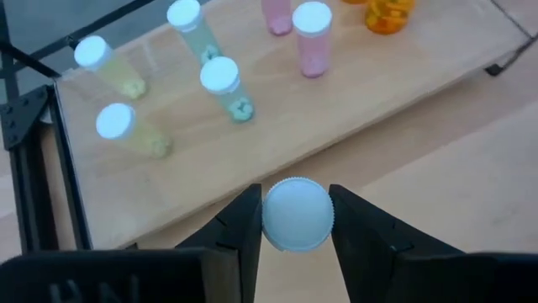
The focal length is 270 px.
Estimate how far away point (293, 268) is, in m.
0.24
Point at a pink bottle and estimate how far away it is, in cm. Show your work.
Position in the image: (313, 15)
Edges: (298, 39), (329, 39)
Size in the image = 329 - 298 = 31 px
True size ≈ 2.3 cm
Depth = focal length · true size / size in the image = 270 · 2.3 / 31 = 20.0 cm
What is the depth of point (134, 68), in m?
0.28
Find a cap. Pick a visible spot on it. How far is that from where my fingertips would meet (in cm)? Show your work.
Where the fingertips would meet: pixel (296, 201), depth ≈ 11.0 cm
Cap: pixel (298, 210), depth ≈ 9.7 cm
Ahead = object depth - fingertip depth = 9.7 - 11.0 = -1.3 cm
Right of the fingertips ≈ -0.1 cm
Down from the fingertips ≈ 0.1 cm
Distance = √(ahead² + right² + down²) = √((-1.3)² + (-0.1)² + 0.1²) = 1.3 cm
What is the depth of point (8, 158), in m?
0.31
